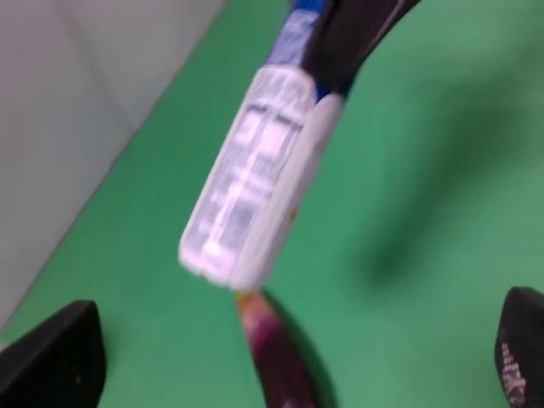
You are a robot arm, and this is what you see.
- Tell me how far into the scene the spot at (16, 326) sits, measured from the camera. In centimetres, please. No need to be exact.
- 48 centimetres
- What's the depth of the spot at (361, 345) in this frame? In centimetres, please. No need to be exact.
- 36 centimetres
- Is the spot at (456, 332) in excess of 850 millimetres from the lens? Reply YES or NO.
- NO
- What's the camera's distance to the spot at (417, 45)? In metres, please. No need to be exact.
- 0.51 metres
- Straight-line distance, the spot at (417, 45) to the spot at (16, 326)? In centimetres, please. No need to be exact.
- 46 centimetres
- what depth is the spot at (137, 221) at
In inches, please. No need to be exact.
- 20 inches
